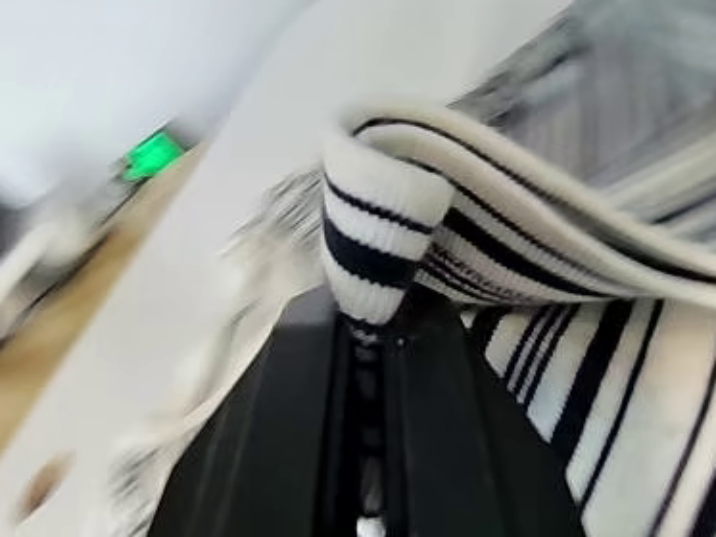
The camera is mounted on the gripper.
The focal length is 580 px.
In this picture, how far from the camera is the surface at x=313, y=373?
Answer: 6.8 cm.
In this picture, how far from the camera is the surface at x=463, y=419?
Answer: 6.2 cm.
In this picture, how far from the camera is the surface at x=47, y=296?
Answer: 77.5 cm.
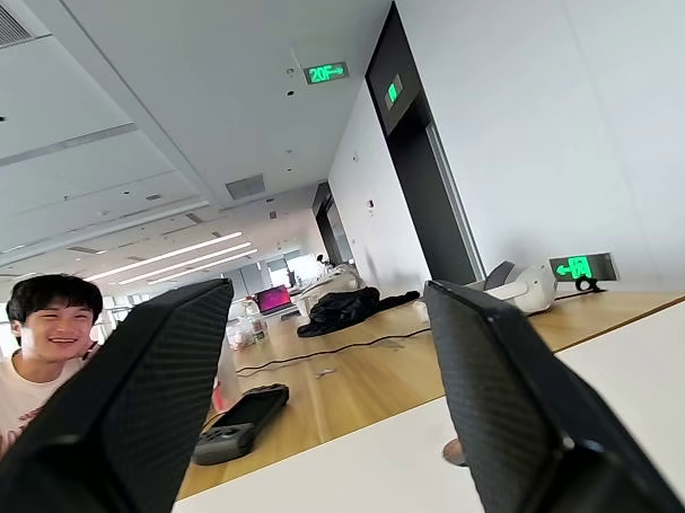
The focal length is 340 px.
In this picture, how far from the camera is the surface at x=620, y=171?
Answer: 121.3 cm.
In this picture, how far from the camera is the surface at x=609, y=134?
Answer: 121.6 cm.
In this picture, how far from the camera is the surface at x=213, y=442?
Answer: 46.3 cm.
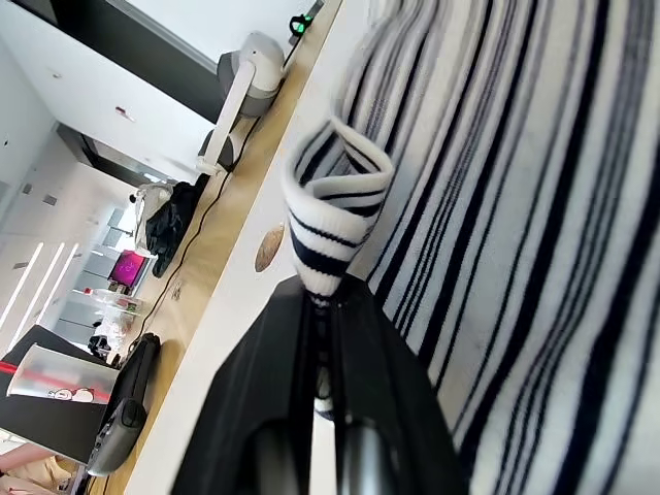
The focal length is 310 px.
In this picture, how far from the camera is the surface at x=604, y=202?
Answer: 8.7 cm.
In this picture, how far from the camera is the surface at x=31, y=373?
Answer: 49.7 cm.
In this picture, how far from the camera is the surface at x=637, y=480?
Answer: 6.2 cm.
